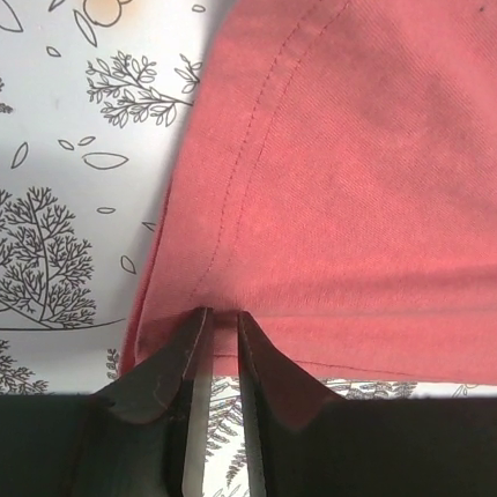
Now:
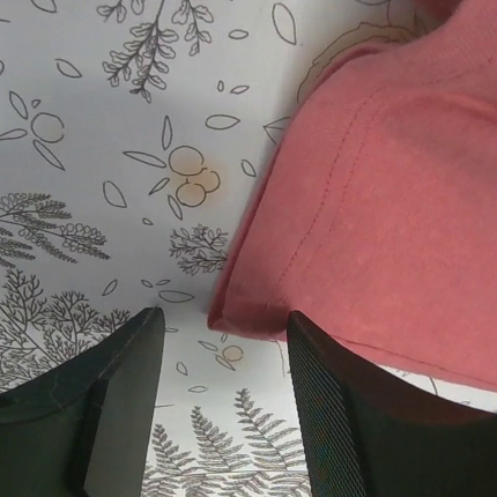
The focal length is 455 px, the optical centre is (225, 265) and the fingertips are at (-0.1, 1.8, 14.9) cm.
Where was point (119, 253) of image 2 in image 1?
[24, 102]
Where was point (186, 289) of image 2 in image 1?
[117, 148]
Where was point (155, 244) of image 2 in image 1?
[68, 85]
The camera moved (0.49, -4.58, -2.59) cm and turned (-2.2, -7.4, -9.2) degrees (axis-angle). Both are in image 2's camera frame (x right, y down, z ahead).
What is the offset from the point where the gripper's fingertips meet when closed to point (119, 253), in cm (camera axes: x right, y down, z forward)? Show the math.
Same point in image 1: (24, 102)
Lens distortion: small
Corrected for the turn = (24, 102) rotated by (2.2, 7.4, 9.2) degrees = (117, 65)
Shift in y = 65 − 253 = -188 px
Pixels from centre = 65 − 265 = -200 px
Depth = (focal length × move down − pixels from centre × move ahead) ÷ shift = (455 × (-4.58) − (-200) × (-2.59)) ÷ (-188) = (-2083.9 − 518) ÷ (-188) = -2601.9 ÷ (-188) = 13.8 cm
Right of the camera = (x − centre x) × depth ÷ focal length = (119 − 225) × 13.8 ÷ 455 = -3.2 cm
Down from the camera = (y − centre y) × depth ÷ focal length = (253 − 265) × 13.8 ÷ 455 = -0.4 cm
Offset = (right, down, depth) − fingertips = (-3.2, -0.4, 13.8) − (-0.1, 1.8, 14.9) = (-3.1, -2.2, -1.1) cm
Between the fingers? no
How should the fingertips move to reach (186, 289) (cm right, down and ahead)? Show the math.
Same point in image 1: (117, 148)
Lens distortion: small
Corrected for the turn = (117, 148) rotated by (2.2, 7.4, 9.2) degrees = (198, 121)
Shift in y = 121 − 289 = -168 px
Pixels from centre = 121 − 265 = -144 px
Depth = (focal length × move down − pixels from centre × move ahead) ÷ shift = (455 × (-4.58) − (-144) × (-2.59)) ÷ (-168) = (-2083.9 − 372.96) ÷ (-168) = -2456.86 ÷ (-168) = 14.6 cm
Right of the camera = (x − centre x) × depth ÷ focal length = (186 − 225) × 14.6 ÷ 455 = -1.3 cm
Down from the camera = (y − centre y) × depth ÷ focal length = (289 − 265) × 14.6 ÷ 455 = 0.8 cm
Offset = (right, down, depth) − fingertips = (-1.3, 0.8, 14.6) − (-0.1, 1.8, 14.9) = (-1.2, -1.0, -0.3) cm
Between the fingers? maybe
